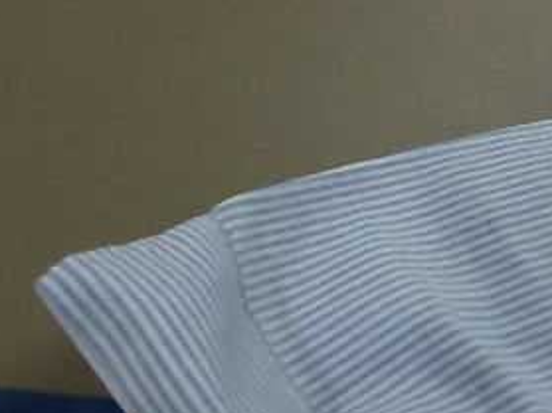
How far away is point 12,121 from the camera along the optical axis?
213 mm

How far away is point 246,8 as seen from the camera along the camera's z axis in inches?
9.96

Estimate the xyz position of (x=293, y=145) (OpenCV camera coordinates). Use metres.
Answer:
(0.005, -0.016, 0.235)

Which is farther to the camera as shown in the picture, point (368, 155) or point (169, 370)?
point (368, 155)

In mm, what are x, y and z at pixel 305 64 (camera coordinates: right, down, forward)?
(8, -39, 250)

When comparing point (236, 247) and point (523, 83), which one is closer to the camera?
point (236, 247)

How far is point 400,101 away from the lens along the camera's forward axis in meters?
0.254

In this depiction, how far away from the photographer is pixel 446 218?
23.5cm

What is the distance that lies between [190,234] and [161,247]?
0.038ft

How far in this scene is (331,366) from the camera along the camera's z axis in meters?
0.202

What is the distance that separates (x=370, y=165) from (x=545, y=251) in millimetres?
52

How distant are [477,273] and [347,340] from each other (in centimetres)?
4.3

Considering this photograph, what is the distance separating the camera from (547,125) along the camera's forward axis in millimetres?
265

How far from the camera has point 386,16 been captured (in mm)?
269

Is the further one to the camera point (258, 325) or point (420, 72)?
point (420, 72)

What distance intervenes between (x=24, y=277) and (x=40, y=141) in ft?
0.112

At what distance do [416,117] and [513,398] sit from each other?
82 millimetres

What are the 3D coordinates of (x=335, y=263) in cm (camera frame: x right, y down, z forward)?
(1.4, 1.3, 21.7)

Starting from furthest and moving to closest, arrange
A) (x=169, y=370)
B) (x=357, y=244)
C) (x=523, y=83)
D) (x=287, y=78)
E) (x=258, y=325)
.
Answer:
(x=523, y=83), (x=287, y=78), (x=357, y=244), (x=258, y=325), (x=169, y=370)

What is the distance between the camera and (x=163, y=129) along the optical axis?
0.225 metres

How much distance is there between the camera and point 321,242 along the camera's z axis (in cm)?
22.0

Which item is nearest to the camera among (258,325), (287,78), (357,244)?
(258,325)

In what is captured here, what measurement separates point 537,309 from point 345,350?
0.057 m
